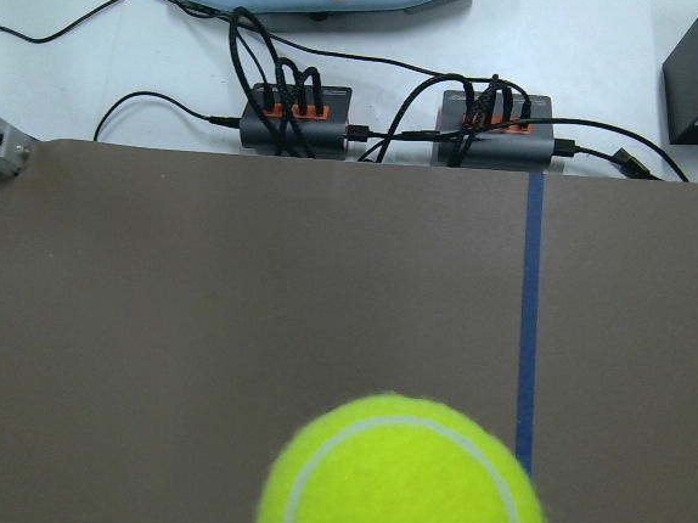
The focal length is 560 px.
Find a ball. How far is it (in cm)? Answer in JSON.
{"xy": [392, 482], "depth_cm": 12.9}
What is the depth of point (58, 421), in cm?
40.3
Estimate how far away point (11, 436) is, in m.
0.41
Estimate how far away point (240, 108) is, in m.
0.53
